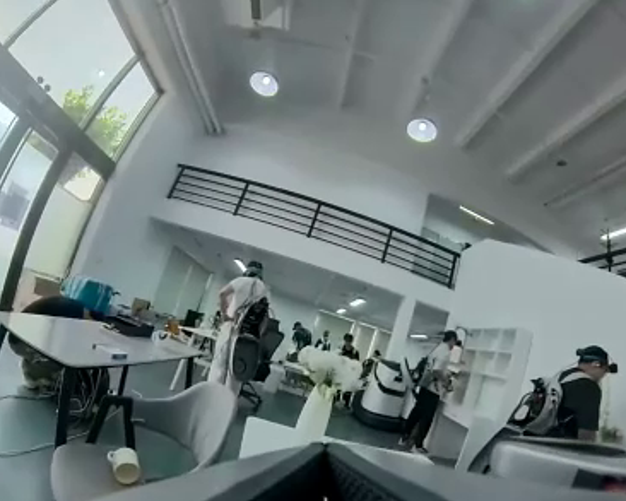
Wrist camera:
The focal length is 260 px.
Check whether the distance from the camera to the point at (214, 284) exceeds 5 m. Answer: yep
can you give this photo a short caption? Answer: People wearing backpacks and caps work around a bright, high-ceilinged office with a balcony.
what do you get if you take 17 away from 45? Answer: 28
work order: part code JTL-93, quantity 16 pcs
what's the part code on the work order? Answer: JTL-93
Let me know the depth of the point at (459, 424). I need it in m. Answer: 2.34 m
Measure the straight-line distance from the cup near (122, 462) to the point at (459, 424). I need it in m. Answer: 3.30 m
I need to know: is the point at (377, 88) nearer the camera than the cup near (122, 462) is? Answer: nope
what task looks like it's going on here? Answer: several people with backpacks and headgear seem to be doing things around the room, with one standing at the white shelves, though the exact task isn't clear.
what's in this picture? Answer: it's a tilted wide view of a white two-level room with tables, chairs, a vase of white flowers, shelves and several people, some wearing backpacks and headgear.
